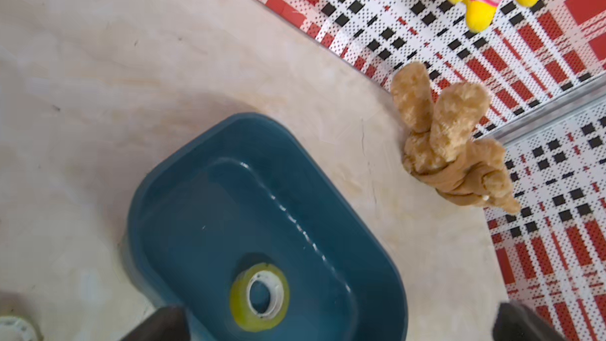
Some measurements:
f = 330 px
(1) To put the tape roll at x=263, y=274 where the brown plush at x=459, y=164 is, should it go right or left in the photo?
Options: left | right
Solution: right
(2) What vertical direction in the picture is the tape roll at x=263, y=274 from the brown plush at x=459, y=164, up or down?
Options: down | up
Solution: down
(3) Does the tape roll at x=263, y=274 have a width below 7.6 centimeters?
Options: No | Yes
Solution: Yes
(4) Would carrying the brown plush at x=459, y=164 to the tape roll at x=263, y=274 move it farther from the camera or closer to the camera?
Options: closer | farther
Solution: closer
